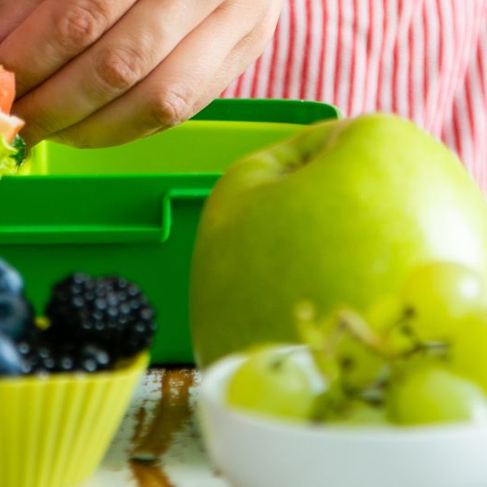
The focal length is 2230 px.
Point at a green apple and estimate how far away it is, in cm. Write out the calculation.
Pixel: (334, 229)
Endpoints: (193, 277), (473, 182)
Size in pixels = sqrt((473 - 193)^2 + (277 - 182)^2) = 296 px
Physical size: about 7.0 cm
Depth = focal length * physical size / size in pixels = 2230 * 7.0 / 296 = 52.7 cm
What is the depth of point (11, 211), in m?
0.584
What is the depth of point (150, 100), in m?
0.623
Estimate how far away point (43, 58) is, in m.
0.612
